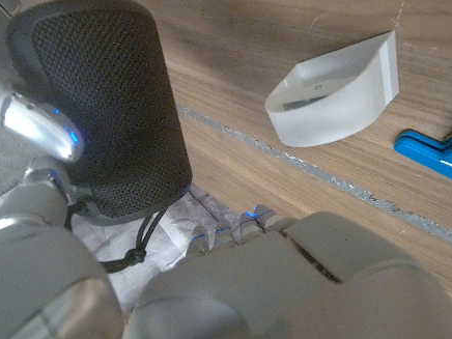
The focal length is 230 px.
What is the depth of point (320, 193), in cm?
33.4
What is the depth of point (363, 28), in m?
0.18
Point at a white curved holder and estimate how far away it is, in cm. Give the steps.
Pixel: (336, 88)
Edges: (269, 118), (397, 74)
Apparent size = √((397 - 269)² + (118 - 74)²) = 135 px
True size ≈ 9.9 cm
Distance from the camera = focal length × true size / apparent size = 230 × 9.9 / 135 = 16.9 cm
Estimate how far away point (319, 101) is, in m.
0.16
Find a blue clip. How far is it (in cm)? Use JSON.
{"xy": [451, 161], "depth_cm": 18.3}
